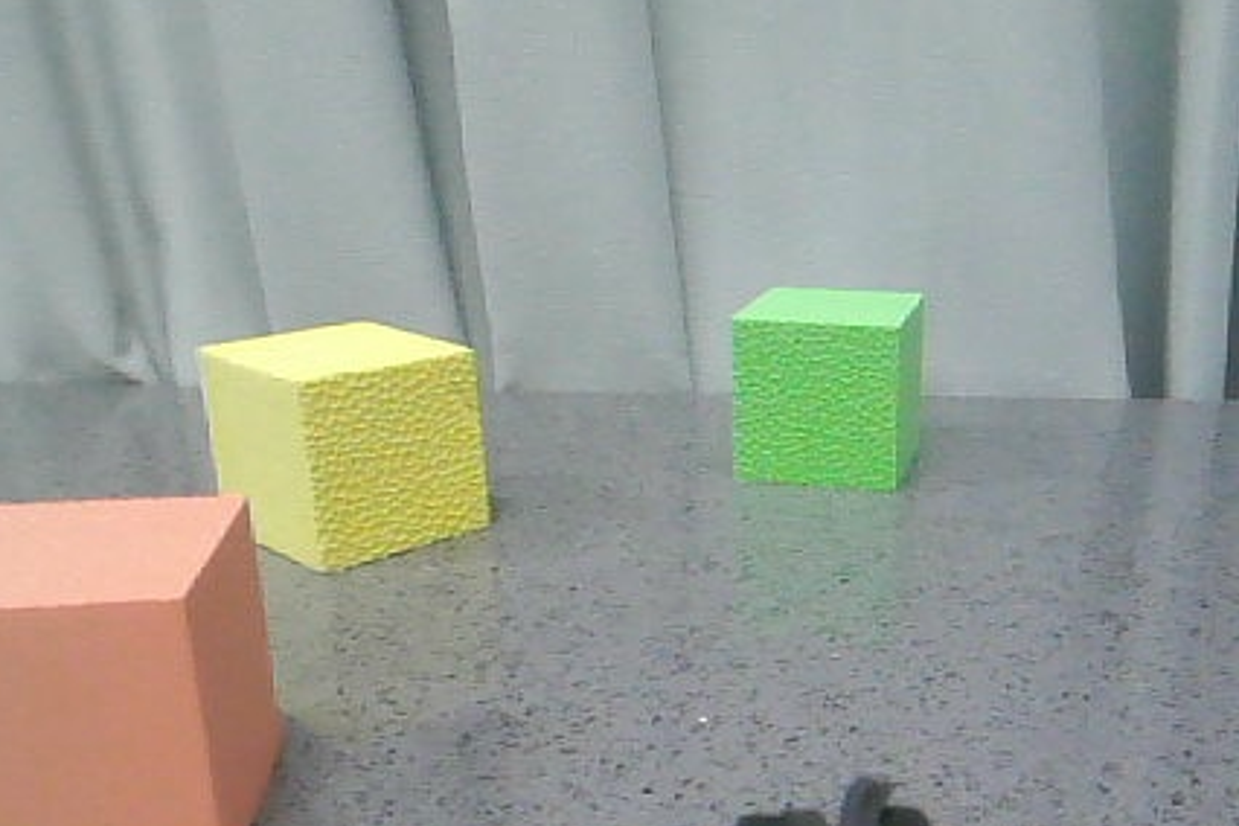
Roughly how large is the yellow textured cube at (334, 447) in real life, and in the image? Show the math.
Physical span ≈ 8.4 cm
Edges: (215, 466), (480, 424)
Span in pixels = √((480 − 215)² + (466 − 424)²) = 268 px
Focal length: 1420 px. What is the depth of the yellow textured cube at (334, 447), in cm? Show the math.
Depth = focal length × physical span ÷ span in pixels = 1420 × 8.4 ÷ 268 = 44.5 cm
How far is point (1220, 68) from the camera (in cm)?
59.4
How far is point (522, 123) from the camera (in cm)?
59.6
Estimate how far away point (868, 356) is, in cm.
49.5
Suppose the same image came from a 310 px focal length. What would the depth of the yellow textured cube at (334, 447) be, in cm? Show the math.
Depth = focal length × physical span ÷ span in pixels = 310 × 8.4 ÷ 268 = 9.7 cm
